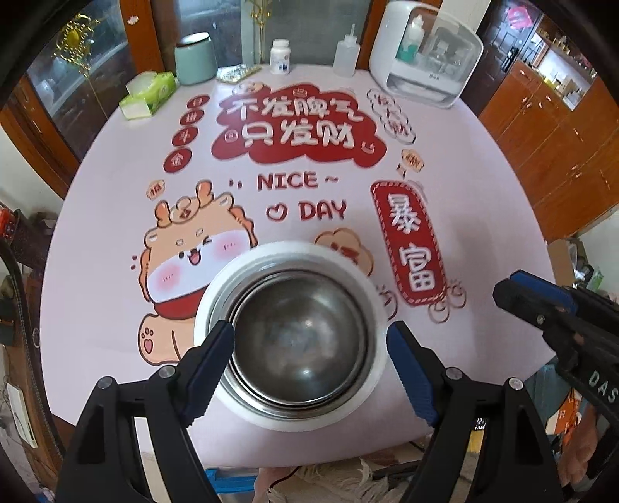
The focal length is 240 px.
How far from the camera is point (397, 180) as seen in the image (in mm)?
380

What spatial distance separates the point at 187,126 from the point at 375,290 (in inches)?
18.42

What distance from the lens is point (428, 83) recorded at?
42.6 cm

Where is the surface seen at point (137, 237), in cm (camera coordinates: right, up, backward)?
(-26.1, 3.8, -29.5)

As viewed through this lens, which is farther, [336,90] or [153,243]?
[336,90]

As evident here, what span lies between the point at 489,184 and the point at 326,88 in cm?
46.1

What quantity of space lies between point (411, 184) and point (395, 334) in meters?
0.354

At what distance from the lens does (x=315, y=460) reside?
0.222 metres

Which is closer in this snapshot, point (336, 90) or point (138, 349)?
point (138, 349)

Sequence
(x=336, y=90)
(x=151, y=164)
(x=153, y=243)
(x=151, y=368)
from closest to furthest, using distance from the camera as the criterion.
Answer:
(x=151, y=368)
(x=153, y=243)
(x=151, y=164)
(x=336, y=90)

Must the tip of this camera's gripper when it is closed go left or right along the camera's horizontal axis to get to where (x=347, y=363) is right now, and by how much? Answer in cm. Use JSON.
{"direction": "right", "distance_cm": 3.4}

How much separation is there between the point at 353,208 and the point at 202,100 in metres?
0.441

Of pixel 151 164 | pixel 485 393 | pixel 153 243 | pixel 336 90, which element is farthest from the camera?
pixel 336 90

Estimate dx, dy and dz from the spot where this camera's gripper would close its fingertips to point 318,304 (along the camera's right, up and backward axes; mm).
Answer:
(10, -1, -71)

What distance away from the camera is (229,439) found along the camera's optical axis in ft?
0.724

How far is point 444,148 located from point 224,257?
517 millimetres

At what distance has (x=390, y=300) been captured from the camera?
11.97 inches

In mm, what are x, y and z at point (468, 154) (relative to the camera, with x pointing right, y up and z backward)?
(402, 268, -450)

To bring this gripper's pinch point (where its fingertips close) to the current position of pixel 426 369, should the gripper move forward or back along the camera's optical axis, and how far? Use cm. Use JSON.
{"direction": "back", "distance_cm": 5.4}

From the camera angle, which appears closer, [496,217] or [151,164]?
[151,164]

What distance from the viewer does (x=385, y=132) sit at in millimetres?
427

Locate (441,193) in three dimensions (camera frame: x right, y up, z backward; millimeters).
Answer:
(251, 129, -384)

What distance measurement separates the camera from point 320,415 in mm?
230

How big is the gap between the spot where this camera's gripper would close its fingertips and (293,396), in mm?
92

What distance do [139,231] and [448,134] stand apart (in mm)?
705

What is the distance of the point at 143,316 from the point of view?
25.9cm

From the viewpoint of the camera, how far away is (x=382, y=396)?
259 millimetres
